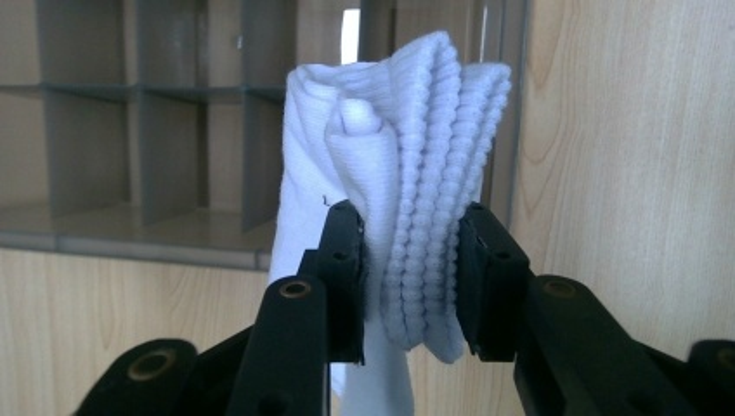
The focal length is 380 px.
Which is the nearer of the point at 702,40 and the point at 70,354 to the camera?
the point at 702,40

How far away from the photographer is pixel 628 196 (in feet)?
0.682

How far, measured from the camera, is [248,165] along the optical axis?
0.192 m

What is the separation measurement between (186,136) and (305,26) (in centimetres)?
9.9

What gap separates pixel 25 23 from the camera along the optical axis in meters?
0.249

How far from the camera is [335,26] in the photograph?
22.0 centimetres

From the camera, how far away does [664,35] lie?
0.641 ft

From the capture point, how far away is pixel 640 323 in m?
0.215

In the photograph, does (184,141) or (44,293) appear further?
(44,293)

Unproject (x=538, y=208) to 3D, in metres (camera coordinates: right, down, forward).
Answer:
(0.100, 0.001, 0.216)

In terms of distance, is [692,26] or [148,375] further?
[692,26]

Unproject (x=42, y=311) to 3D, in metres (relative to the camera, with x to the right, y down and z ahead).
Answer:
(-0.242, 0.078, 0.278)

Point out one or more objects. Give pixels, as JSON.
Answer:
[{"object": "folded white sock", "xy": [408, 174]}]

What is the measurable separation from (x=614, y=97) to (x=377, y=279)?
19.2 cm

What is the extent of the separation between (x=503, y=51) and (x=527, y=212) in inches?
3.62

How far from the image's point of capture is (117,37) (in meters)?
0.240

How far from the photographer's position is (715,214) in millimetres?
202

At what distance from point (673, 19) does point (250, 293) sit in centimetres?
28.9
